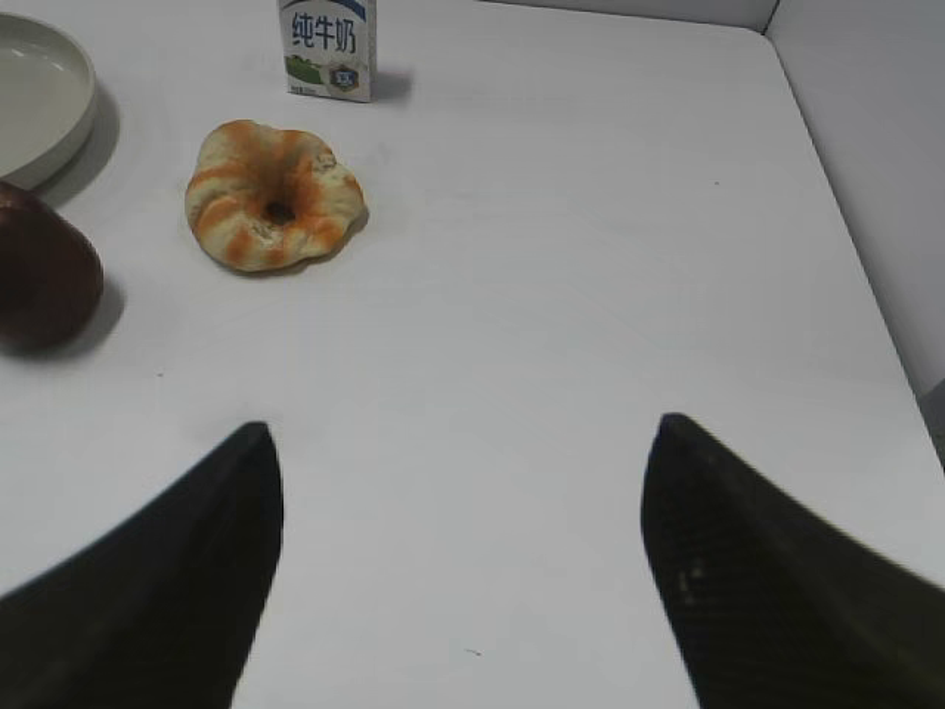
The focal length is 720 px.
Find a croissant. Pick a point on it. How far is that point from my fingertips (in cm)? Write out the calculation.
Where the fingertips would meet: pixel (468, 479), depth ≈ 12.1 cm
Croissant: pixel (273, 194), depth ≈ 41.9 cm
Forward = object depth - fingertip depth = 41.9 - 12.1 = 29.8 cm
Right of the fingertips ≈ -11.5 cm
Down from the fingertips ≈ -10.2 cm
Total distance = √(forward² + right² + down²) = √(29.8² + (-11.5)² + (-10.2)²) = 33.5 cm
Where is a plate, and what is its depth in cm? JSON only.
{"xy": [42, 93], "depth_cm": 47.7}
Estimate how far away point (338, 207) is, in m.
0.415
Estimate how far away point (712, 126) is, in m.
0.505
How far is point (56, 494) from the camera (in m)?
0.328
